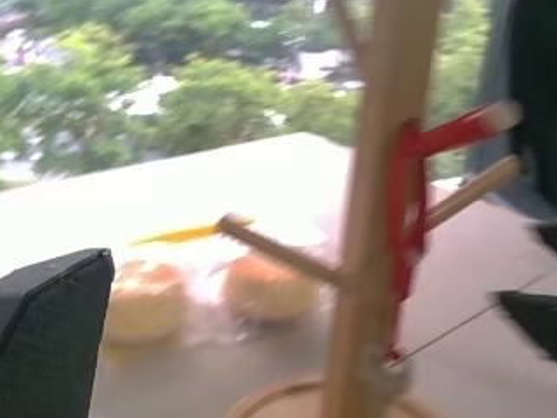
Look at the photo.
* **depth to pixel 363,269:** 29.3 cm
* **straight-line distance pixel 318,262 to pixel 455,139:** 9.0 cm
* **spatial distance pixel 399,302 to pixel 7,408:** 24.9 cm
